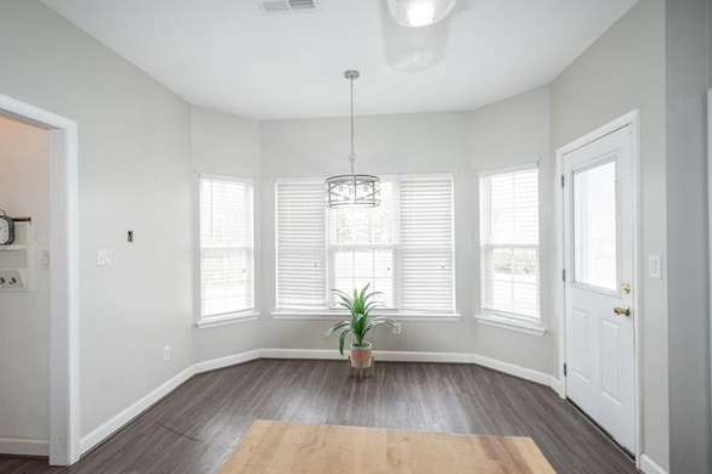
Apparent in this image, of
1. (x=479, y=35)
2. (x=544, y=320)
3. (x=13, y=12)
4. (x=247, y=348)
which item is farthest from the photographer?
(x=247, y=348)

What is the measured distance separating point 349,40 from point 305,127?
167 centimetres

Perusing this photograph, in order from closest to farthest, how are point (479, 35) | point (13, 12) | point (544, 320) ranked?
point (13, 12), point (479, 35), point (544, 320)

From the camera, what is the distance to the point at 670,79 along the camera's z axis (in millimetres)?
2010

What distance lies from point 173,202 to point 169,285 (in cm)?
78

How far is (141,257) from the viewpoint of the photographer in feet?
9.59

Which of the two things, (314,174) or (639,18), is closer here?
(639,18)

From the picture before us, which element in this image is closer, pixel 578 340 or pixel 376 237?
pixel 578 340

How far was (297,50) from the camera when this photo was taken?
264cm

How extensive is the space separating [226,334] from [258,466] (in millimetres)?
3109

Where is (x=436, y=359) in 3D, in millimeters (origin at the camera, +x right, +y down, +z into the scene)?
(881, 1338, 3948)

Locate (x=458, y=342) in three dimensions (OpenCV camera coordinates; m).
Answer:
(1.12, 1.15, 3.95)

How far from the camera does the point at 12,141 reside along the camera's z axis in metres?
2.34

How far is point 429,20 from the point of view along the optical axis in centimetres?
170

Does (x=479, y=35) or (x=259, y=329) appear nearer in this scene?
(x=479, y=35)

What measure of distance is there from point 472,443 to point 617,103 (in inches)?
94.9

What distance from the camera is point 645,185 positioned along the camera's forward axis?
85.6 inches

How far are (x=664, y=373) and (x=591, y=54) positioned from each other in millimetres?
2205

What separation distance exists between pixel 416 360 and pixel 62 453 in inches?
120

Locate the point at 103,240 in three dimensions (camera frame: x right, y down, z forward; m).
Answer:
(-1.81, 0.02, 2.53)

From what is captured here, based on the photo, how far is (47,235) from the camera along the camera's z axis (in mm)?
2305

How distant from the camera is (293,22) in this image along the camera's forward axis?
230cm

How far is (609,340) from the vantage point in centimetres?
254
